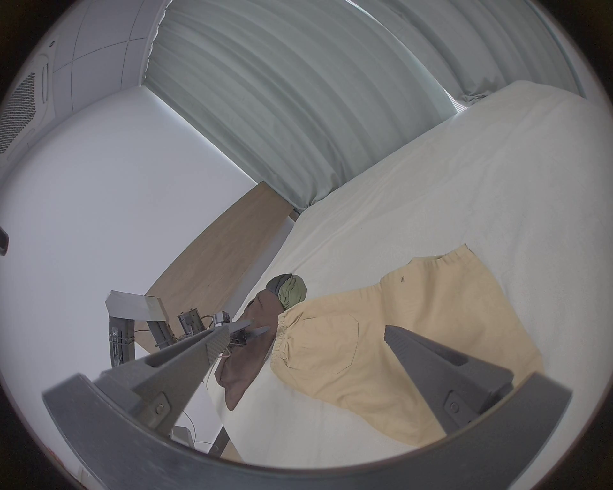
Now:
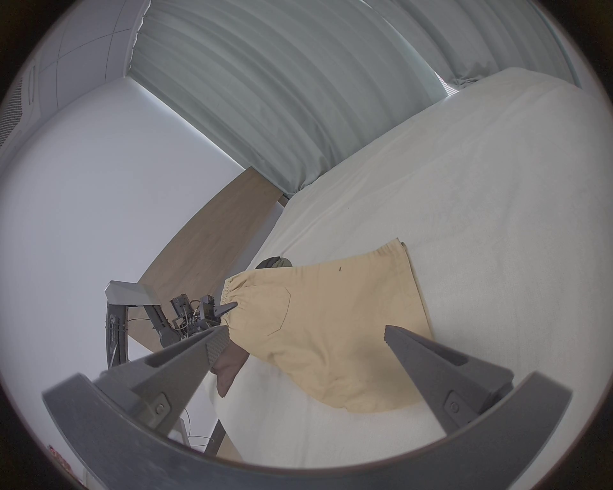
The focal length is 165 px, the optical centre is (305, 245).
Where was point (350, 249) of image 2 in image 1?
[364, 271]
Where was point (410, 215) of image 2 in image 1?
[423, 240]
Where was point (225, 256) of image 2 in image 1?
[236, 270]
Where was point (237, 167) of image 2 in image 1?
[250, 182]
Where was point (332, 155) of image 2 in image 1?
[343, 172]
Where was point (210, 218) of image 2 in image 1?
[222, 231]
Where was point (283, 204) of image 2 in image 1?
[293, 219]
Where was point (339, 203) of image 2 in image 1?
[351, 222]
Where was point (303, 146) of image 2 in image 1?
[315, 163]
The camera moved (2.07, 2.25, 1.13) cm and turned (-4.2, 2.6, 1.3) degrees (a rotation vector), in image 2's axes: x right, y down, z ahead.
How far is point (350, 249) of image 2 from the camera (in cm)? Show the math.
Same point in image 1: (364, 271)
Lens distortion: small
Corrected for the turn = (364, 271) rotated by (4.2, -2.6, -1.3) degrees = (356, 257)
Parallax in y = 257 - 249 = 8 px, too small to triangulate
Depth: about 39.9 cm
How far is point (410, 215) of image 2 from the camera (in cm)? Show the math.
Same point in image 1: (423, 240)
Lens distortion: too large to triangulate
Depth: about 31.5 cm
